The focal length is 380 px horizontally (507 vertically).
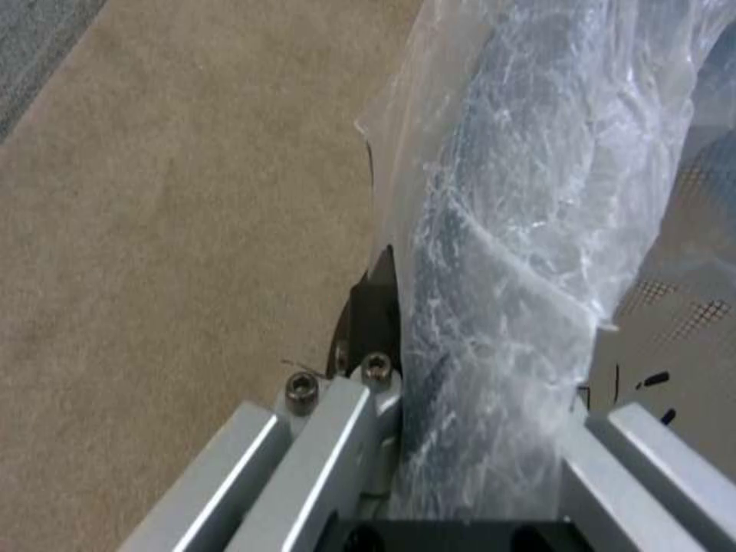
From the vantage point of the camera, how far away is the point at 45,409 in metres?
0.361

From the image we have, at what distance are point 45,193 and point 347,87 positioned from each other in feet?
1.363

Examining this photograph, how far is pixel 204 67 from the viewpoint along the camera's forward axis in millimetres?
550

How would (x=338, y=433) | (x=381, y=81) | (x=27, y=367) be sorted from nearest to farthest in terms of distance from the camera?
(x=338, y=433), (x=27, y=367), (x=381, y=81)

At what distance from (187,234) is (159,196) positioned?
5.5 centimetres

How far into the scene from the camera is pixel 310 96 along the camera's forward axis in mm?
578

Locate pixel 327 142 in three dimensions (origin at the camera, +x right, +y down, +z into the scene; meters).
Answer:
(-0.065, -0.153, 0.554)

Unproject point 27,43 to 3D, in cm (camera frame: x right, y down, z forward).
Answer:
(-47.0, -24.3, 50.2)

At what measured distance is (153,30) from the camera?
0.551m

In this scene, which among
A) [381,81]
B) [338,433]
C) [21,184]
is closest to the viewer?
[338,433]

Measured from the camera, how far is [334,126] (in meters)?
0.568

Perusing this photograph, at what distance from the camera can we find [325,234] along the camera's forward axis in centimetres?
50.0

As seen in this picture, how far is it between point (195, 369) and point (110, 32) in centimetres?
41.1

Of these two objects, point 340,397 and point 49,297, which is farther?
point 49,297

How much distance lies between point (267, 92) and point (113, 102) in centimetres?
20.4

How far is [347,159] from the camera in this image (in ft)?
1.813

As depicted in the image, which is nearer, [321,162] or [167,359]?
[167,359]

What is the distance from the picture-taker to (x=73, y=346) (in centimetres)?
38.5

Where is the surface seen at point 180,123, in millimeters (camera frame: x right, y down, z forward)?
(-262, -162, 507)

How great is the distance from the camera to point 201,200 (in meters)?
0.475

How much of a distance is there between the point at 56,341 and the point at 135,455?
0.414 ft

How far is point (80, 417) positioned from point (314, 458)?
410 millimetres

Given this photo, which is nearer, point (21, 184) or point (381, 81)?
point (21, 184)
